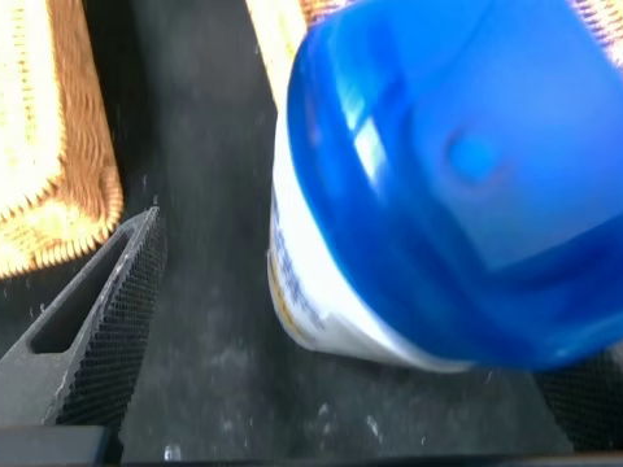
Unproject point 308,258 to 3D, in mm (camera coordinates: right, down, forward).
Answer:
(-1, 4, 71)

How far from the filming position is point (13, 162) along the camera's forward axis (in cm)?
19.3

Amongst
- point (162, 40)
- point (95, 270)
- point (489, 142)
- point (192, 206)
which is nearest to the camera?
point (489, 142)

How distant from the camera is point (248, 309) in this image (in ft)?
0.635

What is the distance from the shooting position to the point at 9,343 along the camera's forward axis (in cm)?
17.6

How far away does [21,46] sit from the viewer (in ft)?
0.685

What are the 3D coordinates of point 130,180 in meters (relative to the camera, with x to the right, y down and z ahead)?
(-0.089, -0.026, 0.201)

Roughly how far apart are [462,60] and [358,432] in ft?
0.577

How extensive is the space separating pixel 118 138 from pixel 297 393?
0.499 ft

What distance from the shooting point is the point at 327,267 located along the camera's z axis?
0.062m

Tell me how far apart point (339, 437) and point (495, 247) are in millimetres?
167

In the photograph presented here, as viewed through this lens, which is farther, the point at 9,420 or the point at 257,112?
the point at 257,112

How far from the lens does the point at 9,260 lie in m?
0.171

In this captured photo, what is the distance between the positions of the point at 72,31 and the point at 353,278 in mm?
195

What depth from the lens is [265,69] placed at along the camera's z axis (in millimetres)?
228

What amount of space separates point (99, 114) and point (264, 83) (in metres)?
0.086

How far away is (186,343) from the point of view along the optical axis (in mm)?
186

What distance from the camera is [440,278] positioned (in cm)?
4.6

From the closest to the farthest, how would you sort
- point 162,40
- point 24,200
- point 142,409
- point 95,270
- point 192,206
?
point 95,270, point 24,200, point 142,409, point 192,206, point 162,40

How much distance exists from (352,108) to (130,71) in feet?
0.698

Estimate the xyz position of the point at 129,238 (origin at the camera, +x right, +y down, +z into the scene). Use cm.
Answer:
(-4.6, 0.1, 10.3)
